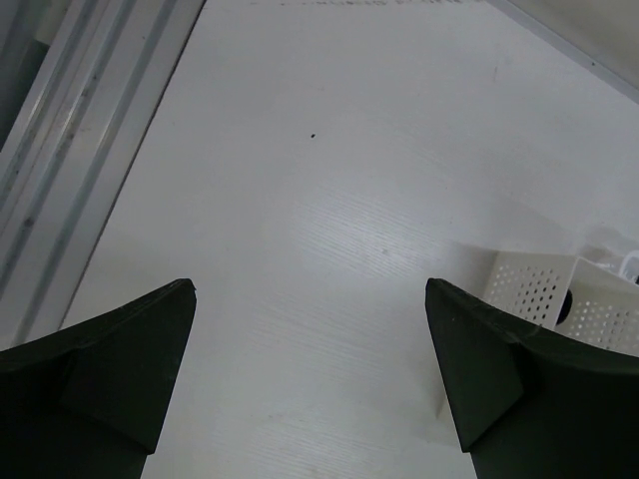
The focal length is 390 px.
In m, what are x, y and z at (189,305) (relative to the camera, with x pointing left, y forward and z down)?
(0.050, 0.148, 0.023)

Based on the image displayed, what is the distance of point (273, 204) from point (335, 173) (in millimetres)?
69

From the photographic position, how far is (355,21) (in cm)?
38.2

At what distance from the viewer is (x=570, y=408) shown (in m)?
0.064

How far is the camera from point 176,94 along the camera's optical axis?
1.119ft

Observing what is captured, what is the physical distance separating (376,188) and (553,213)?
0.728 ft

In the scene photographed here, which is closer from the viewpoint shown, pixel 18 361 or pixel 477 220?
pixel 18 361

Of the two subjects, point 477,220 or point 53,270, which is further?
point 477,220

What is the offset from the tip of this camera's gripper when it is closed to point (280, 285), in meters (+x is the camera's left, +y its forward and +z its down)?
(0.034, 0.220, 0.022)

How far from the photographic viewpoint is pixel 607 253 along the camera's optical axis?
0.472m

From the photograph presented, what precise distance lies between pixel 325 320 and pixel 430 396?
0.478ft

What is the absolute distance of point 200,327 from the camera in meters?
0.352

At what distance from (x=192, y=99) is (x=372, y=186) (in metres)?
0.186

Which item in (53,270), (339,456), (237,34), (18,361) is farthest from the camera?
(339,456)

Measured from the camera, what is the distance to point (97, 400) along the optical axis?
87mm

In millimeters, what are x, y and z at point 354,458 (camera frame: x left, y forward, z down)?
(-33, 395, 217)

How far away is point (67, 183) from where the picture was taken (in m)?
0.332

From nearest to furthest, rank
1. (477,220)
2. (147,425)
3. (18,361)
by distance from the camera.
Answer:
(18,361), (147,425), (477,220)

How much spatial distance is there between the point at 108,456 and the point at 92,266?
27.9 cm

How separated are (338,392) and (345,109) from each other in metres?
0.280

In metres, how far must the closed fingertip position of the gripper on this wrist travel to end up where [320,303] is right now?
0.235

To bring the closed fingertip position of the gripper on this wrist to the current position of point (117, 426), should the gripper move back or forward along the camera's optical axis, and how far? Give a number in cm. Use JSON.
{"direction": "back", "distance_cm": 5.4}

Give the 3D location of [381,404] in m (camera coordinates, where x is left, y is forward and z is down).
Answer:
(-0.061, 0.400, 0.164)

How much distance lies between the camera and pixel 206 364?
355 mm

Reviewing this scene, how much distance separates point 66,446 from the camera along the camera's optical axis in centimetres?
7.7

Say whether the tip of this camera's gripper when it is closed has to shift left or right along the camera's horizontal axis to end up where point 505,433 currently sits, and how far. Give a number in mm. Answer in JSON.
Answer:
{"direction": "right", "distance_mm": 47}

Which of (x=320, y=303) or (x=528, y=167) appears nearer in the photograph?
(x=320, y=303)
